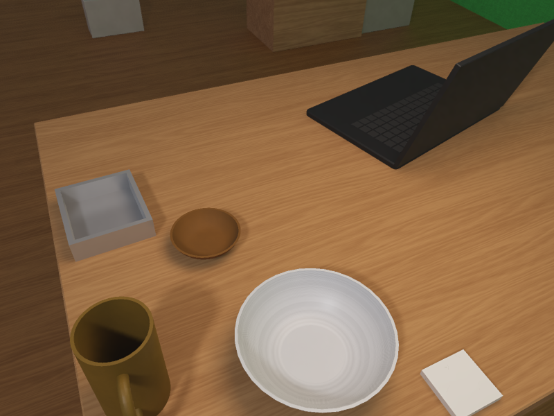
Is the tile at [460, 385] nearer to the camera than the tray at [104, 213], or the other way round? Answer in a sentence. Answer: From the camera's viewpoint, the closer of the tray at [104, 213] and the tile at [460, 385] is the tile.
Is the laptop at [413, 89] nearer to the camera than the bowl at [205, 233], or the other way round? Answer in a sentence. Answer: From the camera's viewpoint, the closer of the bowl at [205, 233] and the laptop at [413, 89] is the bowl.
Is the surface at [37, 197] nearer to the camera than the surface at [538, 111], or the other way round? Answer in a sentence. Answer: From the camera's viewpoint, the closer of the surface at [538, 111] and the surface at [37, 197] is the surface at [538, 111].
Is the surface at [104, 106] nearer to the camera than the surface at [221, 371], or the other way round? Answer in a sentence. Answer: From the camera's viewpoint, the closer of the surface at [221, 371] and the surface at [104, 106] is the surface at [221, 371].
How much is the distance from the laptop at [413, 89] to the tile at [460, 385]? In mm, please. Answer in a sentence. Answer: Measured point to point, the laptop at [413, 89] and the tile at [460, 385] are 635 mm apart.
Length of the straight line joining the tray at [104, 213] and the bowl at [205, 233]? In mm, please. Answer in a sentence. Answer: Measured in 3D, the distance from the tray at [104, 213] to the bowl at [205, 233] is 152 mm.
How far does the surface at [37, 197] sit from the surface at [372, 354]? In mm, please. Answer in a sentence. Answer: The surface at [37, 197] lies at a distance from the surface at [372, 354] of about 1596 mm.
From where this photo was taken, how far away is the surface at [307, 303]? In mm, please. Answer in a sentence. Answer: From the look of it, the surface at [307, 303] is 535 mm from the camera.
